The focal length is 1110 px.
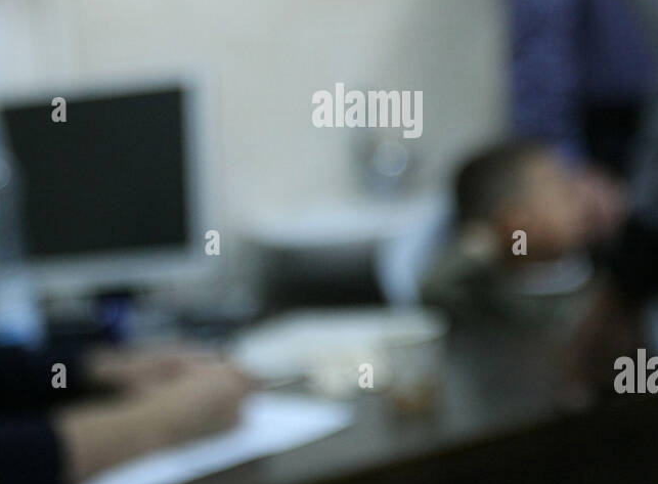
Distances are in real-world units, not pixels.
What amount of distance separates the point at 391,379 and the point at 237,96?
1.43m

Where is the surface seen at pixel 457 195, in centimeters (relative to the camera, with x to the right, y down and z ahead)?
(24, -9, 206)

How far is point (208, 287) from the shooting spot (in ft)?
7.82

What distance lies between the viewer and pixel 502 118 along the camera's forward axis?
3075 mm

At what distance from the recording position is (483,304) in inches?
74.4

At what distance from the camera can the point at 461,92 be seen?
3.04 meters

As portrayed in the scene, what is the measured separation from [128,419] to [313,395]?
32 centimetres

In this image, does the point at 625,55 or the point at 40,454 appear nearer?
the point at 40,454

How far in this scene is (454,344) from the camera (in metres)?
1.79

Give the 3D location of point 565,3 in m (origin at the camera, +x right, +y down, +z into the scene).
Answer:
(0.52, -0.53, 2.41)

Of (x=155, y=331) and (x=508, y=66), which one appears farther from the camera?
(x=508, y=66)

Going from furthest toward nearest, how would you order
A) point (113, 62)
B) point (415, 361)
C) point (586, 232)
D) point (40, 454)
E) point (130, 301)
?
point (113, 62), point (130, 301), point (586, 232), point (415, 361), point (40, 454)

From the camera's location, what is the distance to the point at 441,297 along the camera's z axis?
1.93m

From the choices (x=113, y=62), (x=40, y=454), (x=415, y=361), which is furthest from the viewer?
(x=113, y=62)

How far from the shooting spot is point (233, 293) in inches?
94.5

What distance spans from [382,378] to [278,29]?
148 cm

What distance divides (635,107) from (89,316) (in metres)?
1.27

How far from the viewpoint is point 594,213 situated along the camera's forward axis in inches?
74.3

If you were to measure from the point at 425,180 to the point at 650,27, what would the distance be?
2069 mm

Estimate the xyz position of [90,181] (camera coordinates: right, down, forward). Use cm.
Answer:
(-46, -12, 217)

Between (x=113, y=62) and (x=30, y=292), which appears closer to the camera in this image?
(x=30, y=292)

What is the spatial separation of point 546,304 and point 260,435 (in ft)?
2.01

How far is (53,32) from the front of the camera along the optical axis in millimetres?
2609
